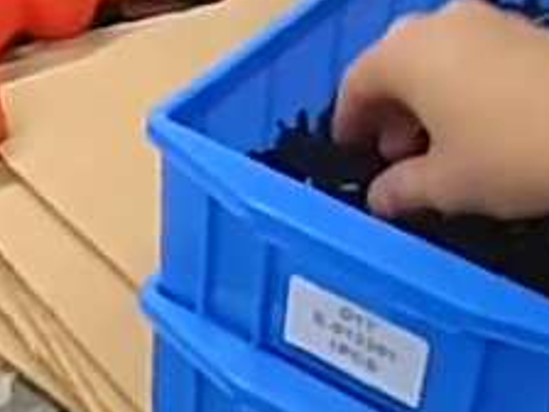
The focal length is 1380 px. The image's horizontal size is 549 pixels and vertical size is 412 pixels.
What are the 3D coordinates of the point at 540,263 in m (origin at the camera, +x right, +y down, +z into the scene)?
(0.123, 0.026, 0.641)

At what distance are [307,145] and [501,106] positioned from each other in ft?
0.384

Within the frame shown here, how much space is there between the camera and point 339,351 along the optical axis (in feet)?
1.477

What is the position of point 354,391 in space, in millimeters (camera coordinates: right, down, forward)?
(26, 60, 454)

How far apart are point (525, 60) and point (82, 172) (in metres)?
0.310

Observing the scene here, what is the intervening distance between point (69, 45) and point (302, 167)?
0.294 metres

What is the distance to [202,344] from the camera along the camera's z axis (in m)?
0.475

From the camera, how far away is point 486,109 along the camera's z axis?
0.415m

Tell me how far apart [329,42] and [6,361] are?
0.197m

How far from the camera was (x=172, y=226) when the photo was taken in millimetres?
470

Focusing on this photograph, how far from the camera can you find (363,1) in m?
0.549

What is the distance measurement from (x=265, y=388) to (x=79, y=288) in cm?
16.2

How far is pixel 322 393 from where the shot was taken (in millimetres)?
459

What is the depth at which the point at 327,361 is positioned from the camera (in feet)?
1.489

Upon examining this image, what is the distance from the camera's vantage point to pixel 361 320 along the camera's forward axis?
0.439 metres

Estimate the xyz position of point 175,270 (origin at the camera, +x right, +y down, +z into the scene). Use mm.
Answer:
(-34, 22, 480)

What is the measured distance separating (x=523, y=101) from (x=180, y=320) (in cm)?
14.7

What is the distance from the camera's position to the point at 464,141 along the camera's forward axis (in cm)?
42.0
